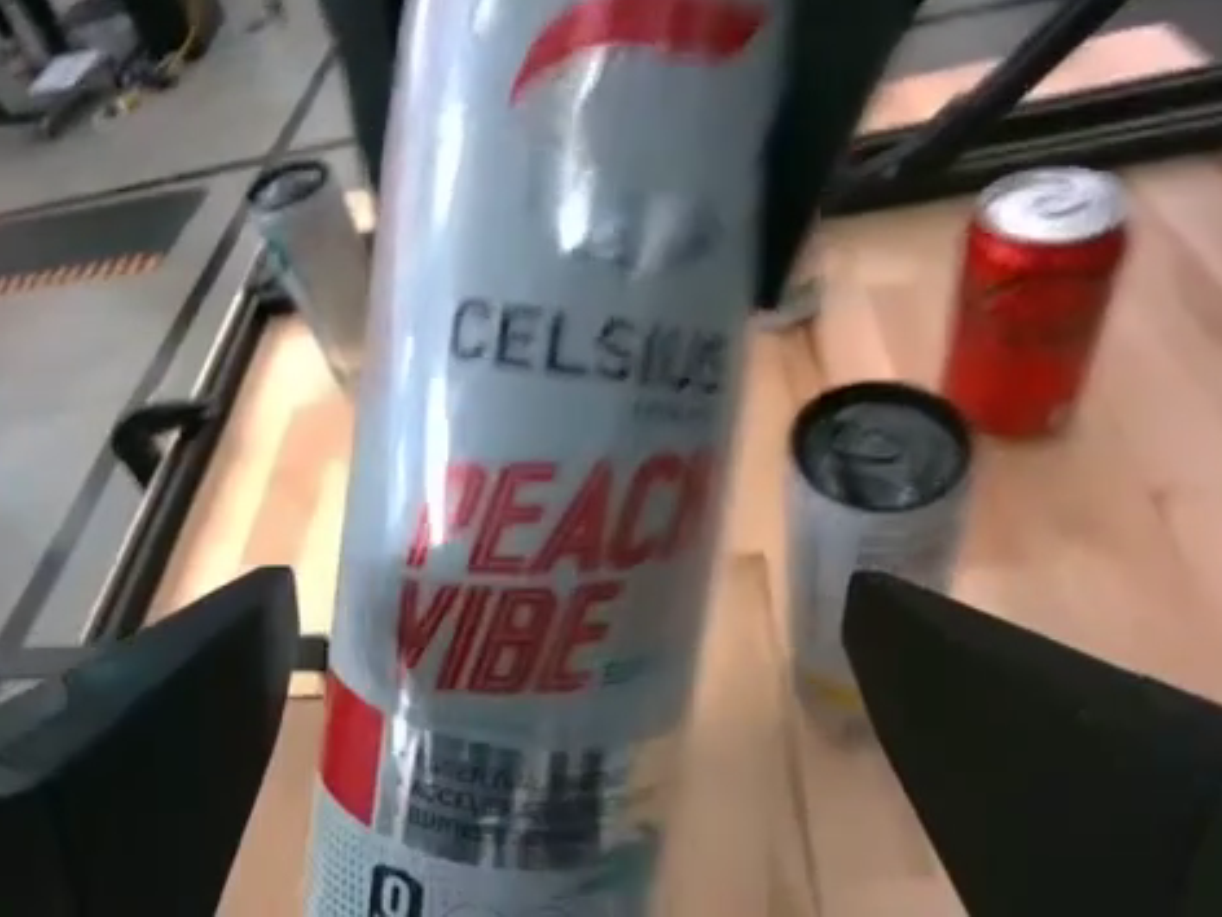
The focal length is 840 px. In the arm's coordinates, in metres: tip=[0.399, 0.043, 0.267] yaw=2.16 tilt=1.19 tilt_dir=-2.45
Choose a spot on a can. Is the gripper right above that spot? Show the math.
Can: at (552, 503)
Where the gripper would land: (574, 605)
Gap right in the picture ~ 0.001 m
Gap up in the picture ~ 0.002 m
Picture right, in the arm's axes = (cos(yaw), sin(yaw)) = (cos(2.16), sin(2.16)) = (-0.556, 0.831)
Picture up, in the arm's axes = (-sin(yaw), cos(yaw)) = (-0.831, -0.556)
Move = gap right * picture right + gap up * picture up = 0.001 * (-0.556, 0.831) + 0.002 * (-0.831, -0.556) = (-0.002, 0.000) m
Goal = tip + move = (0.399, 0.043) + (-0.002, 0.000) = (0.397, 0.043) m
Distance to move = sqrt((-0.002)**2 + 0.000**2) = 0.002 m
Lined up (within 0.02 m)? 0.002 < 0.02, so yes
